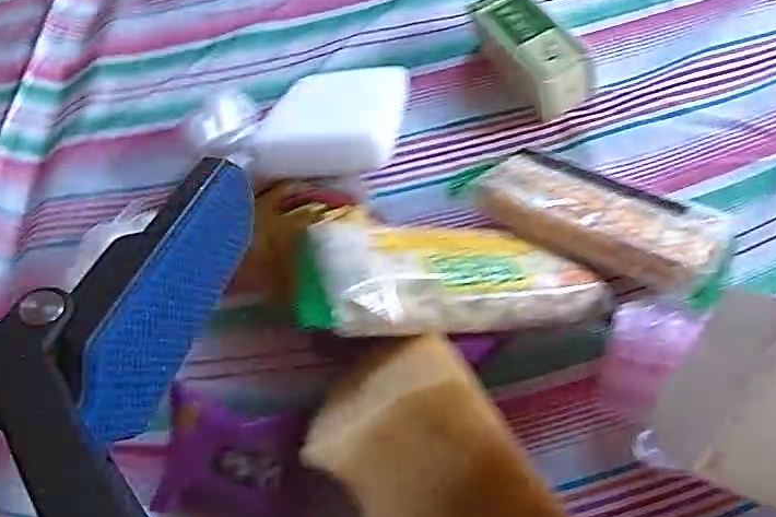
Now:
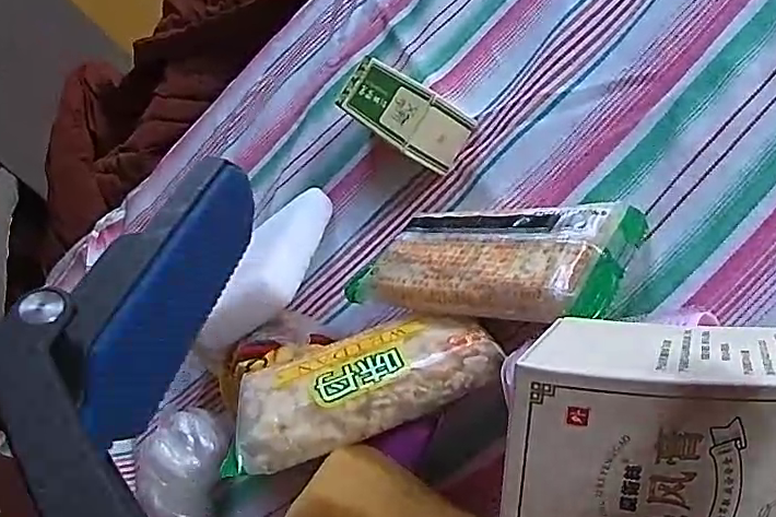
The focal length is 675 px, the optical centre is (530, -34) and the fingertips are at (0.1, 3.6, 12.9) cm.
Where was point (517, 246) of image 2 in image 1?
[648, 216]
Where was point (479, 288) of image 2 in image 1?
[610, 237]
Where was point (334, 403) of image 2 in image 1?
[453, 289]
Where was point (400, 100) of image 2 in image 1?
[548, 39]
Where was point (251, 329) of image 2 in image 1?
[324, 174]
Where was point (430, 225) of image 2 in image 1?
[545, 161]
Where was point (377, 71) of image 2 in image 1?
[525, 3]
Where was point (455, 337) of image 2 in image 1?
[567, 270]
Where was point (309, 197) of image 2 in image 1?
[393, 75]
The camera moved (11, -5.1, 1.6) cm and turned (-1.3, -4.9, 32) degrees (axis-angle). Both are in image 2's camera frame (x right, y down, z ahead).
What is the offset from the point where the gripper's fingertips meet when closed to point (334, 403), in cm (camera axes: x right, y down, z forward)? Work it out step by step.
Match in image 1: (453, 289)
Lens distortion: too large to triangulate
Depth: about 17.9 cm
Right of the camera: about -6.4 cm
Down from the camera: about 14.2 cm
From the fingertips = (right, down, depth) - fingertips = (-6.4, 14.2, 17.9) - (0.1, 3.6, 12.9) = (-6.5, 10.6, 5.0) cm
Between the fingers? no
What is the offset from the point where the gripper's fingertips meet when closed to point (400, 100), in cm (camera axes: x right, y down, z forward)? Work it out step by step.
Match in image 1: (548, 39)
Lens distortion: small
Without the rotation = (548, 39) rotated by (1.3, 4.9, -32) degrees = (635, -12)
Disparity in x = 635 - 400 = 235 px
Pixels from centre = 635 - 530 = 105 px
Depth = (focal length * move right - pixels from centre * move ahead) / disparity = (675 * 11 - 105 * 1.6) / 235 = (7425 - 168) / 235 = 7257 / 235 = 30.9 cm
Right of the camera: about -6.1 cm
Down from the camera: about 6.3 cm
From the fingertips = (right, down, depth) - fingertips = (-6.1, 6.3, 30.9) - (0.1, 3.6, 12.9) = (-6.2, 2.7, 18.0) cm
Between the fingers? no
